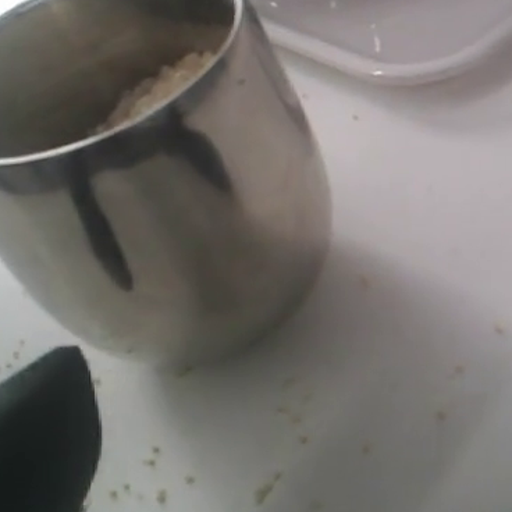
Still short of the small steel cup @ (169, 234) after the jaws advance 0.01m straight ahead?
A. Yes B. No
A
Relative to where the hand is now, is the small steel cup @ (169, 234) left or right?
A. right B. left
B
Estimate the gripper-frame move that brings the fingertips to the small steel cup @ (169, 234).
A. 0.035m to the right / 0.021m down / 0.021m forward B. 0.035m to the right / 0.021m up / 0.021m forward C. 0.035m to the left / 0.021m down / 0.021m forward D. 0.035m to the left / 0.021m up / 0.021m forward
D
